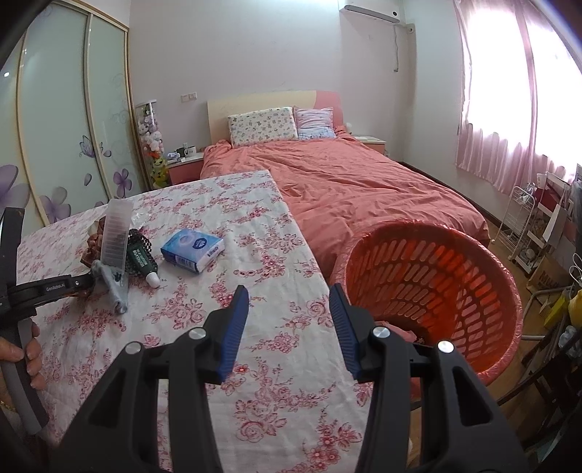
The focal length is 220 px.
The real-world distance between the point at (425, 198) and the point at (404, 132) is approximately 2432 millimeters.
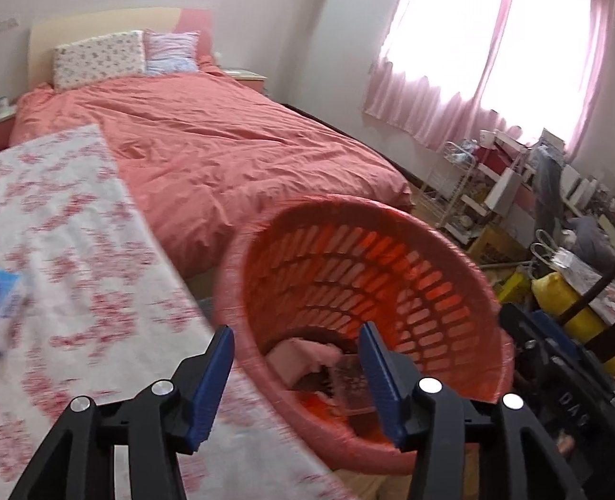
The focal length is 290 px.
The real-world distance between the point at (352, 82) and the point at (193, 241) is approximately 2492 millimeters.
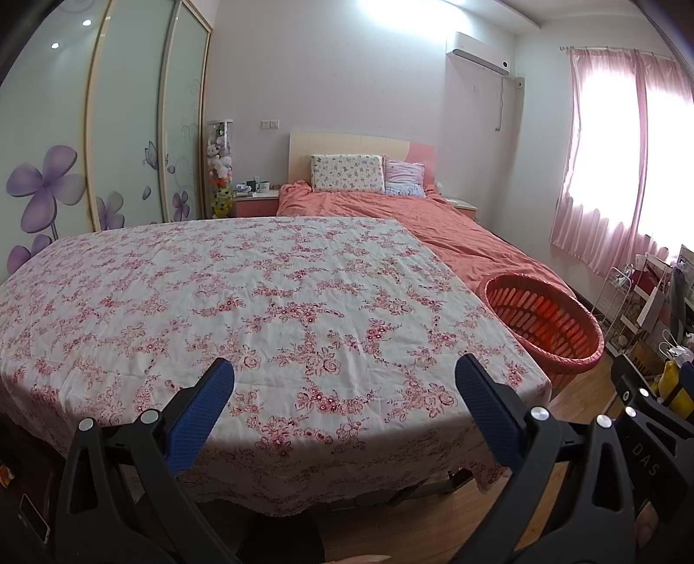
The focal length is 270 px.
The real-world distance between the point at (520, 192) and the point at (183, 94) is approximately 3615 millimeters.
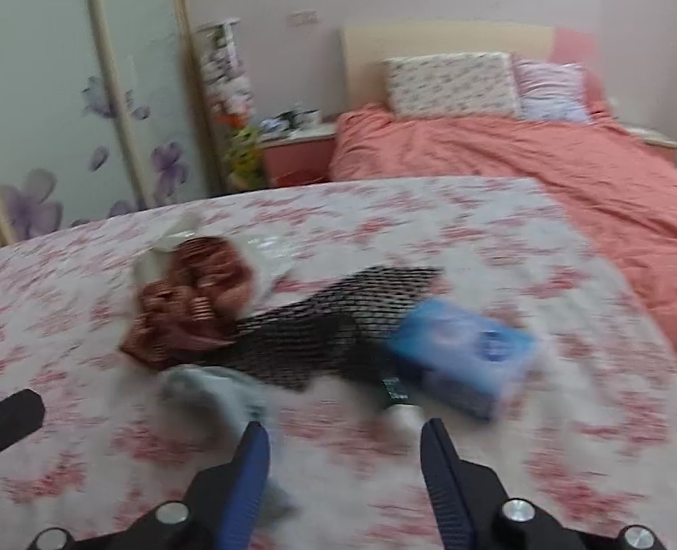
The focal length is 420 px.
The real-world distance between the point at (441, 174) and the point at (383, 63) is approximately 1180 millimeters.
